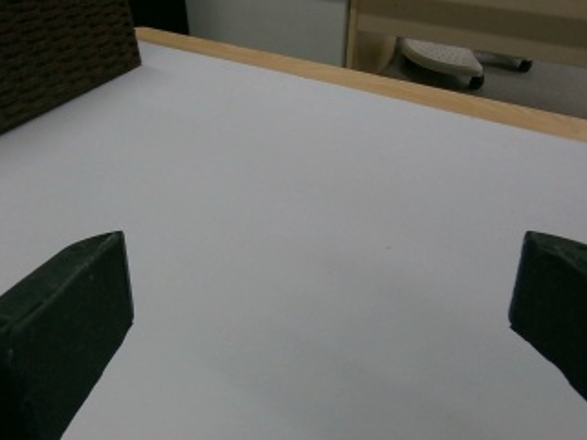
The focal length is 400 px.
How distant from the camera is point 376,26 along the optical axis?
136.4 centimetres

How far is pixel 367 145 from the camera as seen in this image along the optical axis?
0.377 metres

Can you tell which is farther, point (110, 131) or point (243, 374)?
point (110, 131)

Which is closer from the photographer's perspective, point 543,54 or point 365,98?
point 365,98

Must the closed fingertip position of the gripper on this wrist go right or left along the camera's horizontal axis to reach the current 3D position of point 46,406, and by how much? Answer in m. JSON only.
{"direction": "left", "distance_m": 0.046}

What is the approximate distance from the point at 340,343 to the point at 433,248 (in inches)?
4.09

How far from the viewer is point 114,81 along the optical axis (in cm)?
48.4

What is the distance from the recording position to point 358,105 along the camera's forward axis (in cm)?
43.4

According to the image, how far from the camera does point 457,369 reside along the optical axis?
0.716ft

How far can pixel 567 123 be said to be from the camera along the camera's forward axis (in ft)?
1.345

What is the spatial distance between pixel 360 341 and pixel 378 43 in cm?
165.3

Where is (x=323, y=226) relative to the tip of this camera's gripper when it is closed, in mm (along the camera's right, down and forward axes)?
(17, -4, 187)

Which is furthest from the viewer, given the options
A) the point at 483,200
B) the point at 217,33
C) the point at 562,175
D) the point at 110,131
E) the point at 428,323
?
the point at 217,33

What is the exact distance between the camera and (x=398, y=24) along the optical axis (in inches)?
52.10

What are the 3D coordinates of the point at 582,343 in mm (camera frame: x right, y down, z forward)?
(55, 24, 77)

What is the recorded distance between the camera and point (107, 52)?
46.6 cm

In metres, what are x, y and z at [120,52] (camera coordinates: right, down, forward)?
(-0.213, -0.206, 0.482)

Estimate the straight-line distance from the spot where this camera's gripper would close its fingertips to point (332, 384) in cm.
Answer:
12.8

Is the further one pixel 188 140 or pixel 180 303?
pixel 188 140

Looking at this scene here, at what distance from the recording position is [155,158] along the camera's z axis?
36.3cm

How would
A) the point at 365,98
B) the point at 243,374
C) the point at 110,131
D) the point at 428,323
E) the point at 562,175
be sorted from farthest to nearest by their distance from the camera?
the point at 365,98 > the point at 110,131 > the point at 562,175 > the point at 428,323 > the point at 243,374

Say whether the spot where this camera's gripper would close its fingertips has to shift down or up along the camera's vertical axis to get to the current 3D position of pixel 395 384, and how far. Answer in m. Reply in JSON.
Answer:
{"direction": "down", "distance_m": 0.079}

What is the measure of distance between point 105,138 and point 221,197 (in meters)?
0.156

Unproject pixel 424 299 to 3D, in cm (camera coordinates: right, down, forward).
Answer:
(8.2, 5.0, 25.1)

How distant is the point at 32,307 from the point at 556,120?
48.5 cm

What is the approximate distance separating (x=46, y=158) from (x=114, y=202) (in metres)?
0.105

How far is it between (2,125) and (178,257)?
0.270 meters
